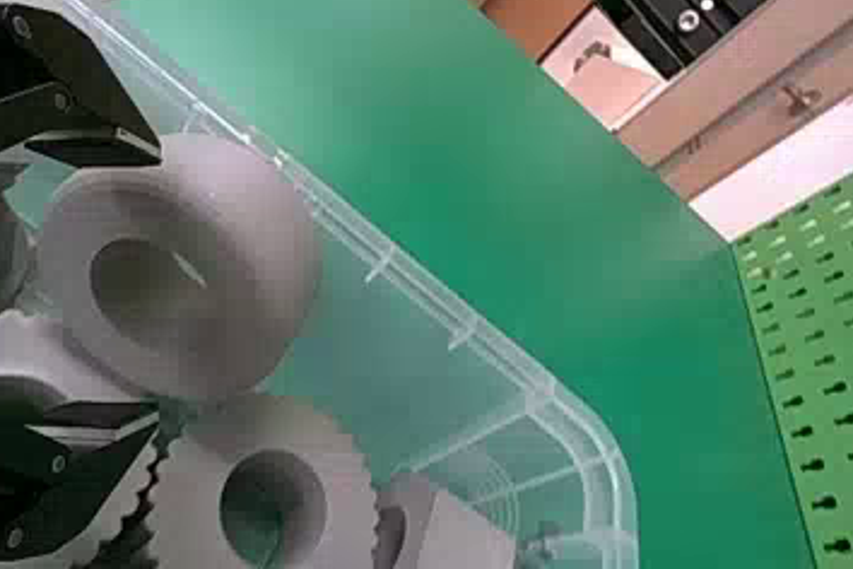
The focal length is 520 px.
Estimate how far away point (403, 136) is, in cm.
60.4
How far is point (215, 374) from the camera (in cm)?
20.1
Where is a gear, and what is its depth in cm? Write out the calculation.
Position in the image: (266, 449)
Opposite edges: (160, 480), (369, 480)
Apparent size = 369 - 160 = 209 px
Real size ≈ 9.5 cm
Depth = focal length · real size / apparent size = 520 · 9.5 / 209 = 23.6 cm
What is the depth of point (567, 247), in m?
0.650
